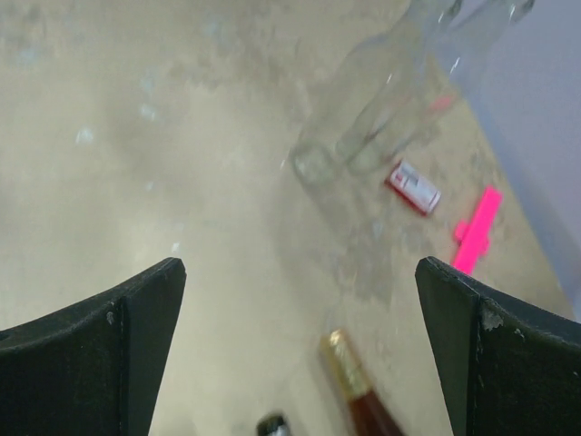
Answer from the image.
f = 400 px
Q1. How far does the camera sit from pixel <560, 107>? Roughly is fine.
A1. Roughly 48 cm

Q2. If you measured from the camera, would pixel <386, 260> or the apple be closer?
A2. Not visible

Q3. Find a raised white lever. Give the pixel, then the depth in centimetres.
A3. Not in frame

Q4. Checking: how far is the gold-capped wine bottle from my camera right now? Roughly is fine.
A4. Roughly 37 cm

